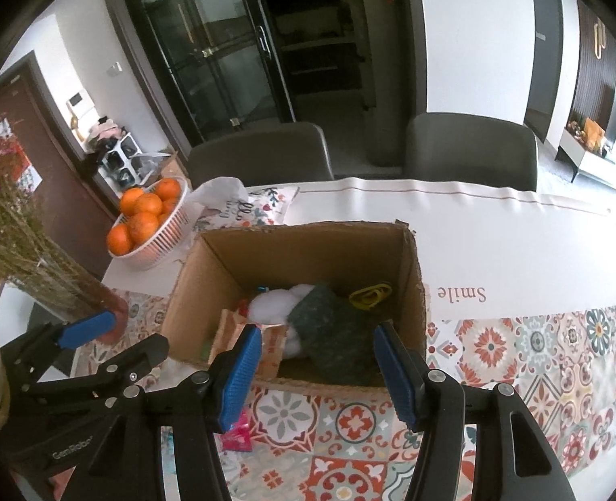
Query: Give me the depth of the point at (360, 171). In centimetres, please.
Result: 162.8
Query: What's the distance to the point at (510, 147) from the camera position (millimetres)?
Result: 408
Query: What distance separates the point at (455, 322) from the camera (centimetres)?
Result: 29.2
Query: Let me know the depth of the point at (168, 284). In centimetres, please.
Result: 45.0
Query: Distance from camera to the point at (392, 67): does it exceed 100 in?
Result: No.
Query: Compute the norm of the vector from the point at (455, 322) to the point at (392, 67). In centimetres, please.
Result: 137.3
